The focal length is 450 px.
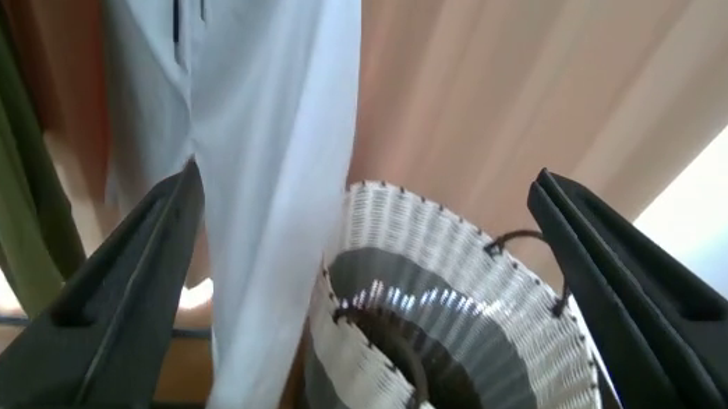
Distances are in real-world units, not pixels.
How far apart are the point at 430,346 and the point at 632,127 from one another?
1.852ft

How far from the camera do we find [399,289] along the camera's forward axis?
3.048ft

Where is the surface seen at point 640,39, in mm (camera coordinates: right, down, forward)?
(434, -259, 734)

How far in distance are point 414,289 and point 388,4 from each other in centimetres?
52.6

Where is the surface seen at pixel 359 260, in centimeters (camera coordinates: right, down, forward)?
(-1.2, 10.9, 89.0)

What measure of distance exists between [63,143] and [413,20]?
55.7 centimetres

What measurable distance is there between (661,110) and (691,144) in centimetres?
12.6

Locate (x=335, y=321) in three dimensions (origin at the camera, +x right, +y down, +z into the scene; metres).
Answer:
(-0.035, 0.139, 0.538)

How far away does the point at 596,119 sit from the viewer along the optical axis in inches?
33.10

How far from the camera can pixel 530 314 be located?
2.411 ft

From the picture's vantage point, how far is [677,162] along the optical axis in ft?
3.06

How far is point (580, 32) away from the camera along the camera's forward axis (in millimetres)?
726

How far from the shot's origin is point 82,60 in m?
0.58

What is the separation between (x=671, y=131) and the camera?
871 millimetres

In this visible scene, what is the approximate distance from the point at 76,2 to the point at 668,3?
0.82 meters

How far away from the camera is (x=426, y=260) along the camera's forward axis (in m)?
0.86

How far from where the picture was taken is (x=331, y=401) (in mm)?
581

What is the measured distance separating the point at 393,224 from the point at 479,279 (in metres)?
0.18

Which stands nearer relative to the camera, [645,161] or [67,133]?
[67,133]
